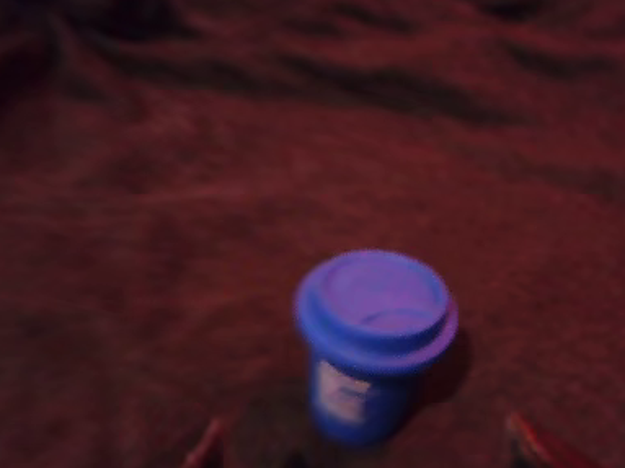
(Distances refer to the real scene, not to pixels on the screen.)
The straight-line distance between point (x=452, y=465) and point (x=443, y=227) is 3.9 inches.
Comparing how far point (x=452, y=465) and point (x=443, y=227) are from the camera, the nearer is point (x=452, y=465).
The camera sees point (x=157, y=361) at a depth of 7.6 inches.
